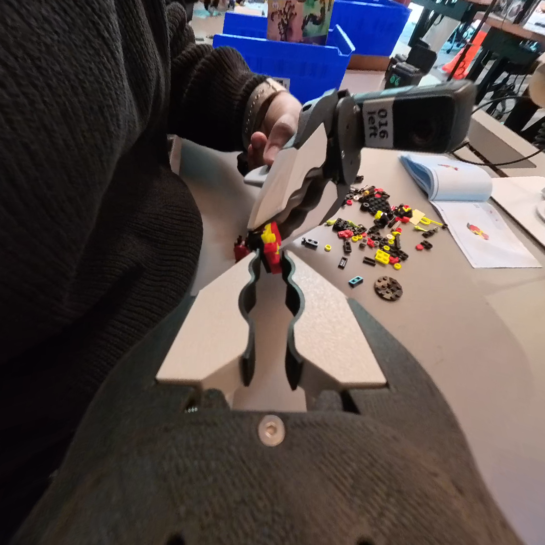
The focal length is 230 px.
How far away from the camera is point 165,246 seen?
23.3 cm

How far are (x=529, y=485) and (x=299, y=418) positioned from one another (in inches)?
10.48

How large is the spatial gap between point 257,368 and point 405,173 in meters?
0.42

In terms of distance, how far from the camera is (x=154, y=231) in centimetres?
23.0

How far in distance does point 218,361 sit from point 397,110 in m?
0.23

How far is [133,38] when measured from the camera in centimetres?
17.3

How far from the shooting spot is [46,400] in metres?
0.16

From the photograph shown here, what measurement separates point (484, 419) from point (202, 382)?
26.6 centimetres

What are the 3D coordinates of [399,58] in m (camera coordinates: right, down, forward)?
(0.349, -0.587, 0.627)

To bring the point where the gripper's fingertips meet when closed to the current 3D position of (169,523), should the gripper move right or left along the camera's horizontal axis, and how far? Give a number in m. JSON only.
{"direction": "left", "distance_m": 0.017}

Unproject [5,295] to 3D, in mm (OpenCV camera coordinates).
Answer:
(-130, 11, 112)

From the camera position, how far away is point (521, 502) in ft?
0.56

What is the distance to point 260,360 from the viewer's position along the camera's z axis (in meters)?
0.21

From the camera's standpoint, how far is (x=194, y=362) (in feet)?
0.22

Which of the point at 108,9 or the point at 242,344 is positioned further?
the point at 108,9

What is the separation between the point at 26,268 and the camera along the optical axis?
11.4 centimetres

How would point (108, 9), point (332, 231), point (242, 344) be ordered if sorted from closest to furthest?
point (242, 344), point (108, 9), point (332, 231)

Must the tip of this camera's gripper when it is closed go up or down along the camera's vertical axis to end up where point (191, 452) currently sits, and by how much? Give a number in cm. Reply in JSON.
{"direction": "down", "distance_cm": 5.1}

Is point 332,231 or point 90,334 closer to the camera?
point 90,334

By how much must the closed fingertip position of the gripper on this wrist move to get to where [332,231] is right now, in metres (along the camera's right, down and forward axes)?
(0.082, -0.043, 0.163)

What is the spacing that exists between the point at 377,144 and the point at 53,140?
23.8cm

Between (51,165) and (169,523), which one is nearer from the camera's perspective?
(169,523)

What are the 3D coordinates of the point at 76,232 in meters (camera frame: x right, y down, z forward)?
(-0.114, -0.023, 0.133)

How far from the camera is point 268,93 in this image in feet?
0.78

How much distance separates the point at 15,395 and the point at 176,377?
0.561 feet

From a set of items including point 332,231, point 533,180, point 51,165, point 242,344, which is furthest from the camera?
point 533,180

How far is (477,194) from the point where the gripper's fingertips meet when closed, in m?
0.41
